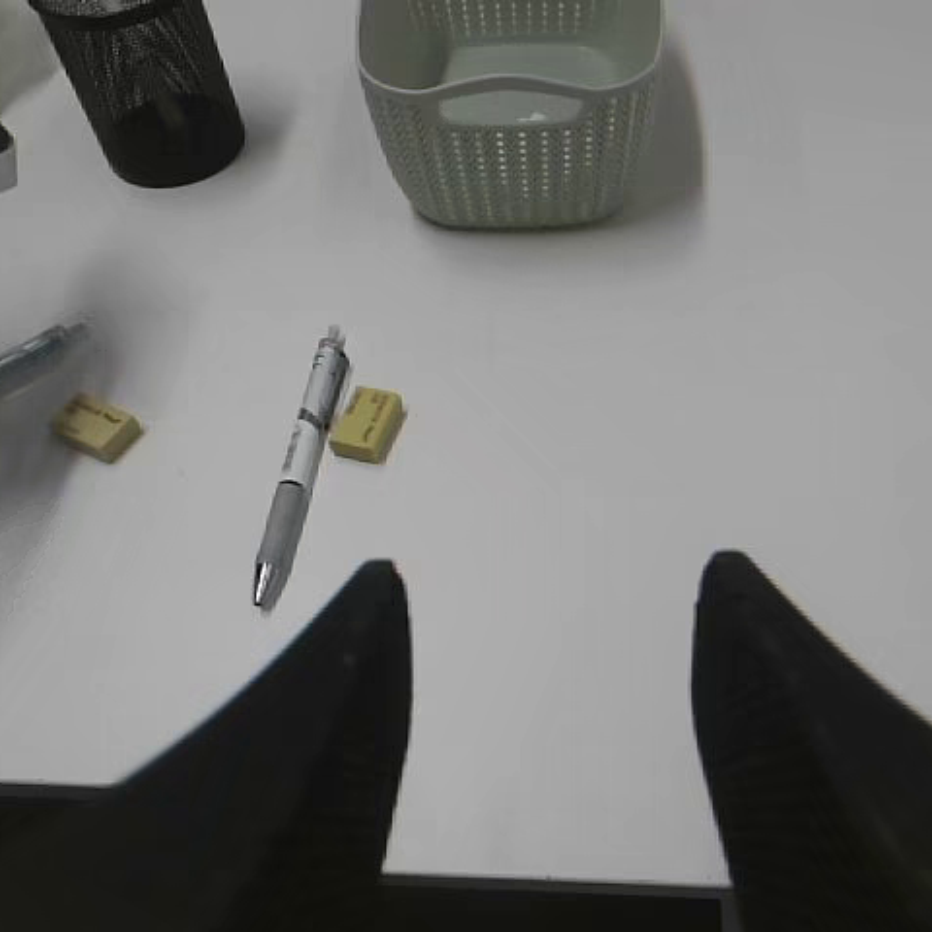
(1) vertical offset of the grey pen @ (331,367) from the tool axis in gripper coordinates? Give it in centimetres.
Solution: The gripper should go 7.9 centimetres down.
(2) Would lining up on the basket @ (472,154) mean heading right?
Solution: No.
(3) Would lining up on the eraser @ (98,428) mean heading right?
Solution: No.
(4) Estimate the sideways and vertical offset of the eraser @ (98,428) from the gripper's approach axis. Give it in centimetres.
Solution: It's 19.0 centimetres left and 9.4 centimetres down.
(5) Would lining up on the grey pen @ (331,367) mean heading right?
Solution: No.
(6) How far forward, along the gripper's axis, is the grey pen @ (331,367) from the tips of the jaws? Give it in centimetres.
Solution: About 30.7 centimetres.
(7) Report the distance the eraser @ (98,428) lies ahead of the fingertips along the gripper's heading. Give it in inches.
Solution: About 10.9 inches along the axis.
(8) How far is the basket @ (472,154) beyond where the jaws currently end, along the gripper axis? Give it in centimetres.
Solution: Roughly 36.2 centimetres ahead of the tips.
